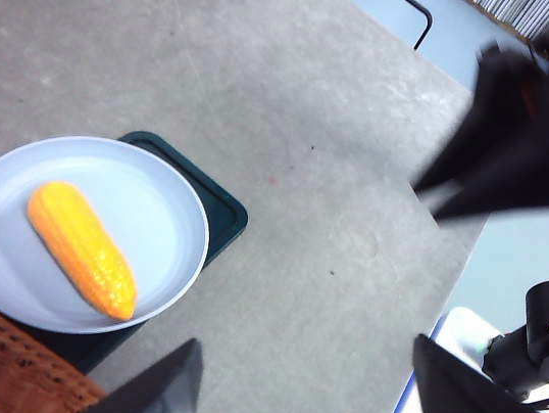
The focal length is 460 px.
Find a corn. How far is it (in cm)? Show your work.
Location: (82, 248)
Opposite edges: (41, 186), (129, 317)
Size in the image = √((129 − 41)² + (317 − 186)²) = 158 px
True size ≈ 14.4 cm
Depth = focal length × true size / size in the image = 460 × 14.4 / 158 = 41.9 cm
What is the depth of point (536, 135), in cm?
22.5
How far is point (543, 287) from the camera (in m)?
0.451
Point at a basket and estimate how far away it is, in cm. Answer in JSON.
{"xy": [10, 384], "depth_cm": 31.2}
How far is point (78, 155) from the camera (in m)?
0.463
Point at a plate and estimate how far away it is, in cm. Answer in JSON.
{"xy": [169, 191], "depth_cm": 48.7}
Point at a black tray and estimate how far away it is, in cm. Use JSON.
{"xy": [220, 201], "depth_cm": 51.2}
